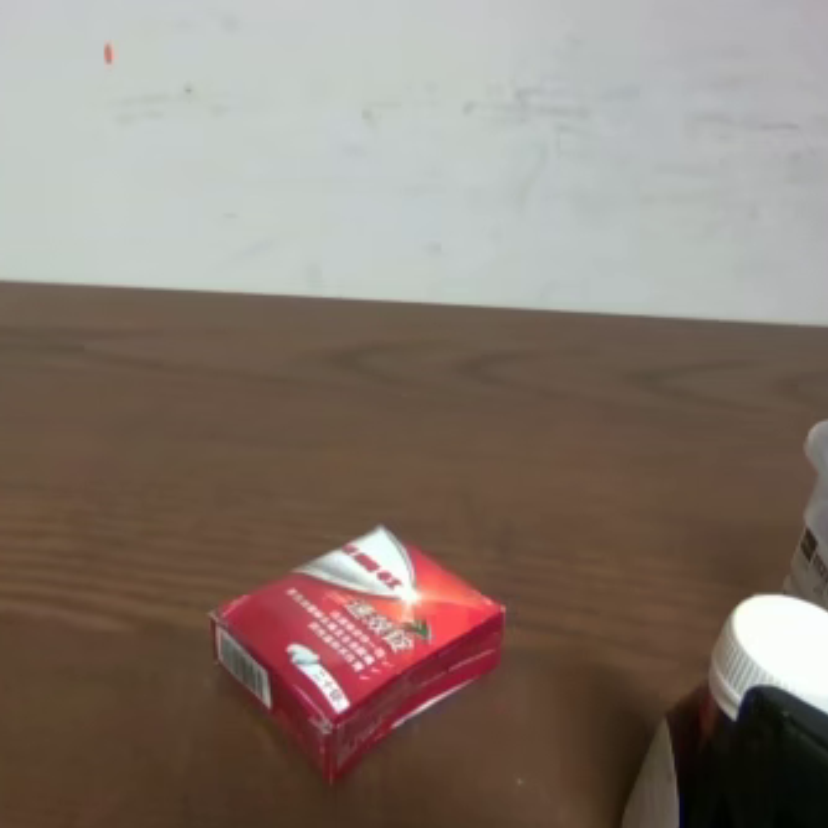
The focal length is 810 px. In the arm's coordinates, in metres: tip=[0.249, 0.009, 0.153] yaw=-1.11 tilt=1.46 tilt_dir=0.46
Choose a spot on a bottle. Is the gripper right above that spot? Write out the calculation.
Bottle: at (787, 645)
Spot straight below the gripper: below the picture
Gap right in the picture ≈ 0.108 m
Gap up in the picture ≈ 0.069 m
Picture right, in the arm's axes = (cos(yaw), sin(yaw)) = (cos(-1.11), sin(-1.11)) = (0.445, -0.896)
Picture up, in the arm's axes = (-sin(yaw), cos(yaw)) = (0.896, 0.445)
Move = gap right × picture right + gap up × picture up = 0.108 × (0.445, -0.896) + 0.069 × (0.896, 0.445) = (0.110, -0.066) m
New position = tip + move = (0.249, 0.009) + (0.110, -0.066) = (0.359, -0.057) m
Distance to move = √(0.110² + (-0.066)²) = 0.128 m
Lined up (within 0.02 m)? 0.128 ≥ 0.02, so no
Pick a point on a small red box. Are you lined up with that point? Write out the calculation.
Small red box: at (358, 640)
Spot straight below the gripper: below the picture
Gap right in the picture ≈ 0.016 m
Gap up in the picture ≈ 0.137 m
Picture right, in the arm's axes = (cos(yaw), sin(yaw)) = (cos(-1.11), sin(-1.11)) = (0.445, -0.896)
Picture up, in the arm's axes = (-sin(yaw), cos(yaw)) = (0.896, 0.445)
Move = gap right × picture right + gap up × picture up = 0.016 × (0.445, -0.896) + 0.137 × (0.896, 0.445) = (0.130, 0.047) m
New position = tip + move = (0.249, 0.009) + (0.130, 0.047) = (0.379, 0.056) m
Distance to move = √(0.130² + 0.047²) = 0.138 m
Lined up (within 0.02 m)? 0.138 ≥ 0.02, so no
